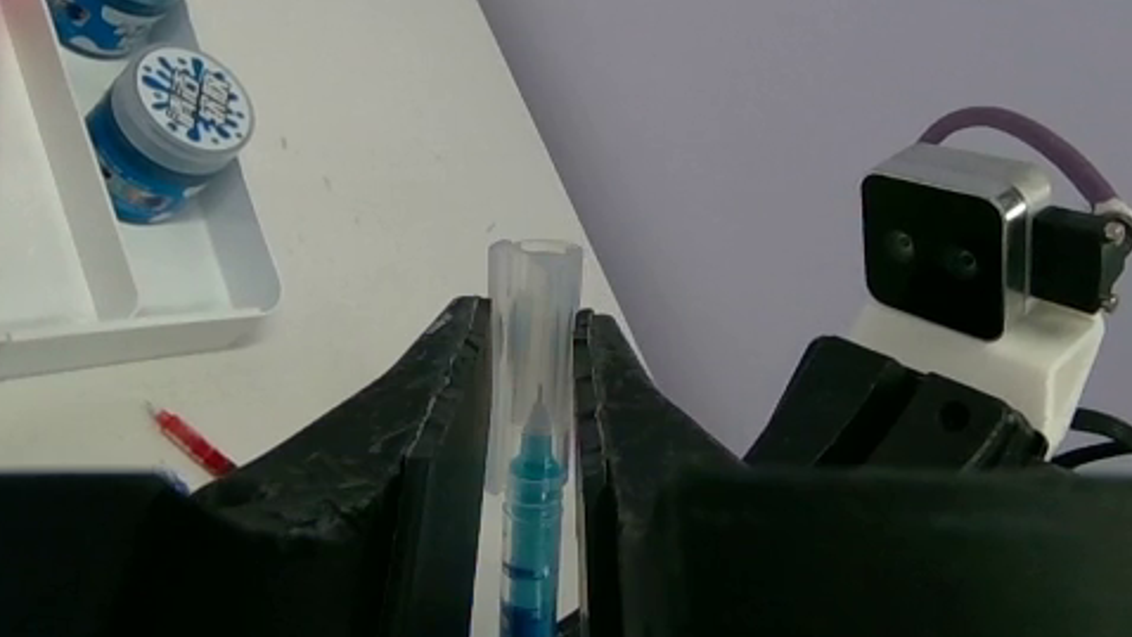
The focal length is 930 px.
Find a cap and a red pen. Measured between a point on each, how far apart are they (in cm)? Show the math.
Cap: pixel (181, 110), depth: about 43.1 cm
Red pen: pixel (171, 425), depth: about 42.9 cm
Difference across the image: about 14.6 cm
Depth difference = 43.1 - 42.9 = 0.2 cm
Distance = sqrt(difference across the image^2 + depth difference^2) = sqrt(14.6^2 + 0.2^2) = 14.6 cm
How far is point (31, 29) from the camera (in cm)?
44.6
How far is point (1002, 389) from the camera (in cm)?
22.5
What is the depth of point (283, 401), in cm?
48.4
